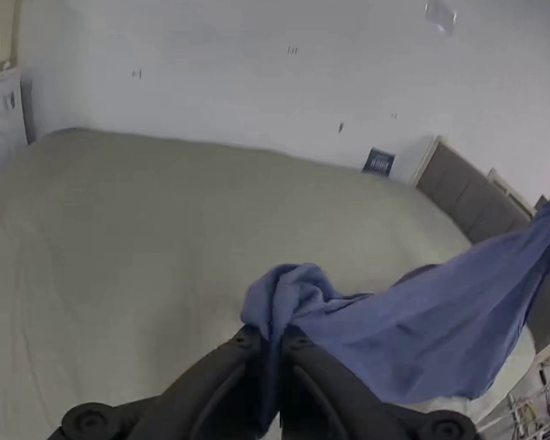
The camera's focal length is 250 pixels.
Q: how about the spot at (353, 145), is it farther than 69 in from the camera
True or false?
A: False
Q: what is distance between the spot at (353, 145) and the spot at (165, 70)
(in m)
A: Roughly 0.955 m
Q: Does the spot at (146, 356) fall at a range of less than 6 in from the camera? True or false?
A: False
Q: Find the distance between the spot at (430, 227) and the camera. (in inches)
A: Roughly 36.2 in
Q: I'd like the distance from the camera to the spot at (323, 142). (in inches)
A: Roughly 45.7 in
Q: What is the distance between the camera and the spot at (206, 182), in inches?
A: Roughly 30.2 in
